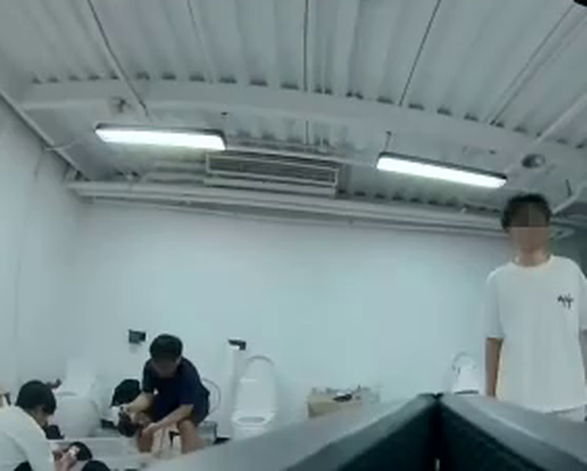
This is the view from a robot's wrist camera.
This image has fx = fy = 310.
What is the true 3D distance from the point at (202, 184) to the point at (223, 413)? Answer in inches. 89.3 inches
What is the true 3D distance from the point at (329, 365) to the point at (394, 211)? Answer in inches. 69.0 inches
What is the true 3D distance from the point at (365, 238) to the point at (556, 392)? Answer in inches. 109.3 inches
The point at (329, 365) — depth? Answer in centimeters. 316.0 centimeters
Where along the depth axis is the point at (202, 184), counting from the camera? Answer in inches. 136.3 inches
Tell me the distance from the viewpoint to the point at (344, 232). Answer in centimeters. 359.0 centimeters
